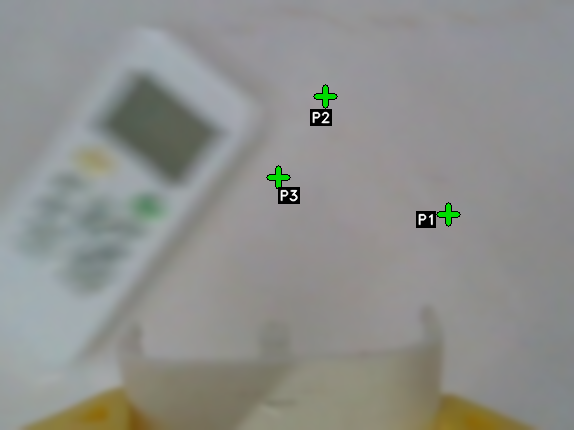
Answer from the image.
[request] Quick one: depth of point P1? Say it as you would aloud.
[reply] Twenty centimetres.
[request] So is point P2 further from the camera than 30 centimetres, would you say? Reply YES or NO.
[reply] NO.
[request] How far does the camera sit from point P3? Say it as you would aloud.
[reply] Twenty centimetres.
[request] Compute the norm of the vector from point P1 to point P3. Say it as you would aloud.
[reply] Seven centimetres.
